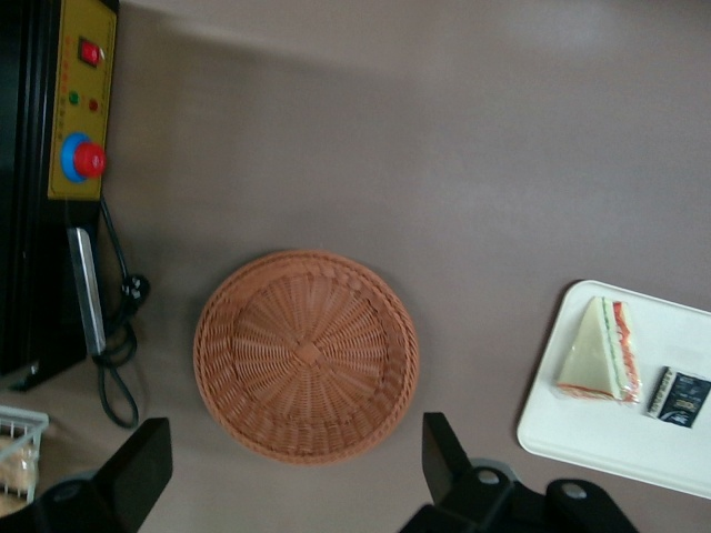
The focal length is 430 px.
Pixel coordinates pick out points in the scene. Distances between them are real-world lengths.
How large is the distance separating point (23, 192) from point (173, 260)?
0.619ft

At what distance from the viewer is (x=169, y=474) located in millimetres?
138

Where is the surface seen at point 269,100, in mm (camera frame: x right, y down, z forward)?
(-117, -226, 565)

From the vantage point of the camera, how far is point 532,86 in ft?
1.835

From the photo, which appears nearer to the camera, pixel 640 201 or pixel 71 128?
pixel 71 128

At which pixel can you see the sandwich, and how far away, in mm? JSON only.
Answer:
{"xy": [601, 350], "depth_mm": 560}

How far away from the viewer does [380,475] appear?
645 millimetres

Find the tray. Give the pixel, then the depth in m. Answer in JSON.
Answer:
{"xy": [622, 444], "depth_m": 0.632}

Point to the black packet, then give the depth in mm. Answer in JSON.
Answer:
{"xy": [680, 398], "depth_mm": 593}

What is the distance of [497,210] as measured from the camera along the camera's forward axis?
58.3cm

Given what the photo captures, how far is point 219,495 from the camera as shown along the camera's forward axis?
0.654 m

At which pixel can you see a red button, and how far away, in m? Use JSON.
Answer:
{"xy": [92, 106], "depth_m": 0.524}

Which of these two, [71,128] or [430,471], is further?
[71,128]

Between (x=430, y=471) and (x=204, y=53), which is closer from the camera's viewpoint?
(x=430, y=471)

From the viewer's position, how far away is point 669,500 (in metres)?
0.645

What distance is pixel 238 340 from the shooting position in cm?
60.0

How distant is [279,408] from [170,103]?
17.38 inches

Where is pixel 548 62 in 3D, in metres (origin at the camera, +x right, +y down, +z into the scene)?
(0.246, -0.272, 0.555)

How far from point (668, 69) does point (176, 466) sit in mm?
881

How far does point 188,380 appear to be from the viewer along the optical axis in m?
0.625

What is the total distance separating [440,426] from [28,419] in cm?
72.6

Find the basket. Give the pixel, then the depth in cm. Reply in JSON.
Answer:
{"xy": [306, 354], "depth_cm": 60.2}
